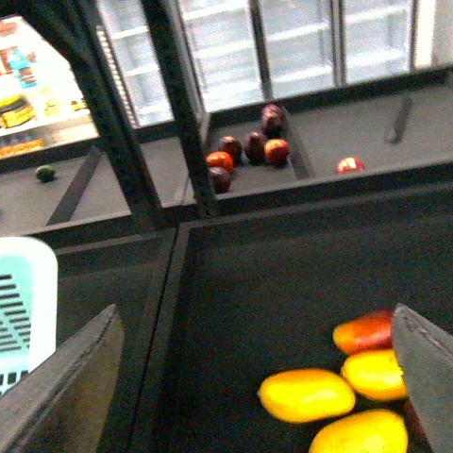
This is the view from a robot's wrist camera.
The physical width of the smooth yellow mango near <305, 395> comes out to 0.065 m.
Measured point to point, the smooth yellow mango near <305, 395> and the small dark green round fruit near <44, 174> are 1.334 m apart.
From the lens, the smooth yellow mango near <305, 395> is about 0.480 m away.
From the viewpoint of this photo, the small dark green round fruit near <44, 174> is 1.463 m away.
